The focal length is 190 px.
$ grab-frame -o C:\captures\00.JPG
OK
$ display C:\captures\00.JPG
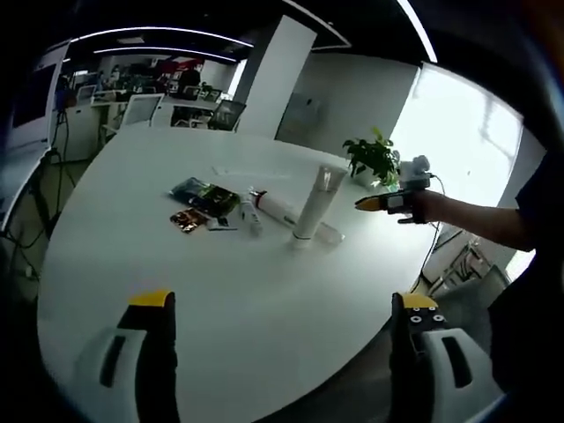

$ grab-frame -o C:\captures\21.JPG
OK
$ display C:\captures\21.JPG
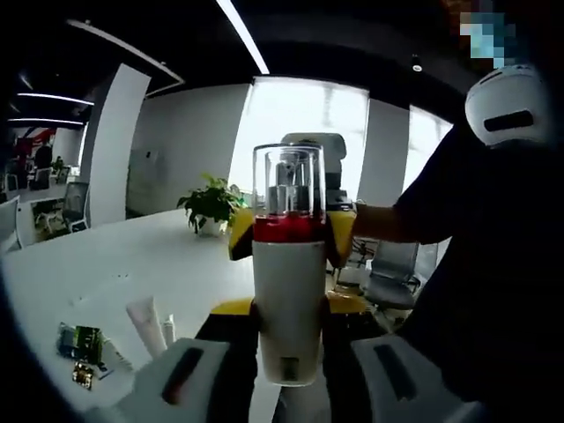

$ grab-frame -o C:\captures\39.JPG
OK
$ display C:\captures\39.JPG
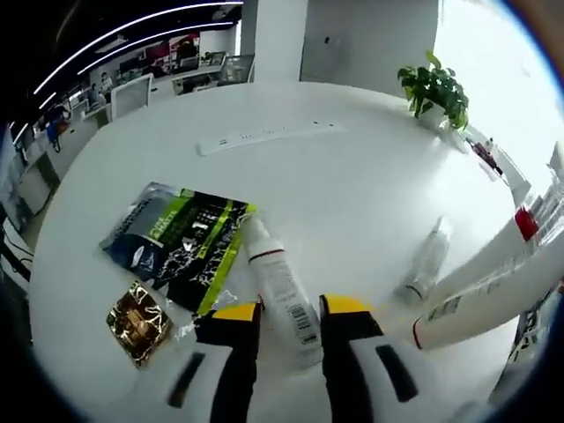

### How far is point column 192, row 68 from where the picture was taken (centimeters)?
187.4 centimetres.

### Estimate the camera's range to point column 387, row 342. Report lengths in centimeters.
5.3 centimetres.

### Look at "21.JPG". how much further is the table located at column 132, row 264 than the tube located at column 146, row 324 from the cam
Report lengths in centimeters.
32.4 centimetres.

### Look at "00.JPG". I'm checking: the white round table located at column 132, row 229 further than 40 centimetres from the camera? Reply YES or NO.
NO.

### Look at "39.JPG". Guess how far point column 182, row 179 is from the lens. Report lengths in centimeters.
21.5 centimetres.

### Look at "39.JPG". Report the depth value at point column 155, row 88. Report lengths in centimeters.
123.6 centimetres.

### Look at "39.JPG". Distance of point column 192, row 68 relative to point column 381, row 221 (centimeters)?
309.3 centimetres.

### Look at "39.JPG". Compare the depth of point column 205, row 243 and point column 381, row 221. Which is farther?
Point column 381, row 221.

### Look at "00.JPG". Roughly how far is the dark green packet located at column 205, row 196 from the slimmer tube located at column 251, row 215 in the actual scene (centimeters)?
13.7 centimetres.

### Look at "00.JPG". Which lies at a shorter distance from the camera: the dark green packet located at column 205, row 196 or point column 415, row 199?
Point column 415, row 199.

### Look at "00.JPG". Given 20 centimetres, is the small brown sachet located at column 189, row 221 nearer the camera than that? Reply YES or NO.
NO.

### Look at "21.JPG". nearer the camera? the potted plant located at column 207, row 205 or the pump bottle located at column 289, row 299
The pump bottle.

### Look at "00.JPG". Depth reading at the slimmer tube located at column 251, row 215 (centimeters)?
38.2 centimetres.

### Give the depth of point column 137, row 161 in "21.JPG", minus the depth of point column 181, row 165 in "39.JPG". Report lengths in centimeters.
247.9 centimetres.

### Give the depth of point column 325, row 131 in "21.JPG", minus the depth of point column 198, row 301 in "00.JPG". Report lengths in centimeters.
212.9 centimetres.

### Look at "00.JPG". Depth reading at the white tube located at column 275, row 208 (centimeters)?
44.2 centimetres.

